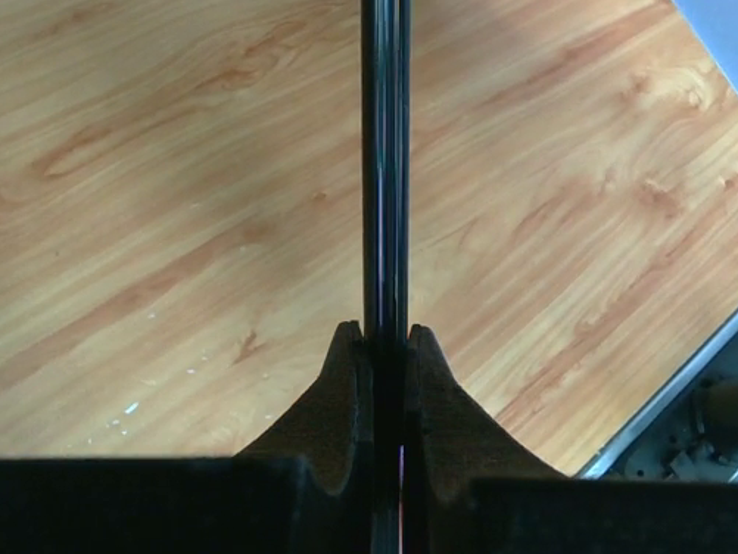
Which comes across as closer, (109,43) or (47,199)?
(47,199)

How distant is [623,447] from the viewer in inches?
18.10

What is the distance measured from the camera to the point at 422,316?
1.427 ft

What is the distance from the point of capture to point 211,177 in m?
0.414

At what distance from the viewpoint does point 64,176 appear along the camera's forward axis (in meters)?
0.388

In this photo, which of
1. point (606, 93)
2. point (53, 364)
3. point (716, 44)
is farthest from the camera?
point (716, 44)

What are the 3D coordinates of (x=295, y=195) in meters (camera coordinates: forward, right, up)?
(0.428, -0.049, 0.055)

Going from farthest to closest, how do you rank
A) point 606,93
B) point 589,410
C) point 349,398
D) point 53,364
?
point 606,93 → point 589,410 → point 53,364 → point 349,398

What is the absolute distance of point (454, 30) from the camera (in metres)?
0.497

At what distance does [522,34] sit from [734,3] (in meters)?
0.229

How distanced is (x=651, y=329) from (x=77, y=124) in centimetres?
43.4

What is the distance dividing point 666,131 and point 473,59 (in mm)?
188

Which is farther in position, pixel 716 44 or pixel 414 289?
pixel 716 44

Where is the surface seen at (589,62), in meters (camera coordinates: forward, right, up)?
(0.533, 0.190, 0.184)

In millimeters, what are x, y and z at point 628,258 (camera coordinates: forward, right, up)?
(498, 207, 15)

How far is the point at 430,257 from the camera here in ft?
1.468

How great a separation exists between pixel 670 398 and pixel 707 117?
10.39 inches

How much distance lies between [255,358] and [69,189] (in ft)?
0.494

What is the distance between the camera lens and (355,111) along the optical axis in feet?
1.492

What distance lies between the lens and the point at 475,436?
8.6cm

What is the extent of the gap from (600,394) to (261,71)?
0.336m

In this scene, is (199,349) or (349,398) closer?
(349,398)

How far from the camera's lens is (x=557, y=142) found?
50.3 cm
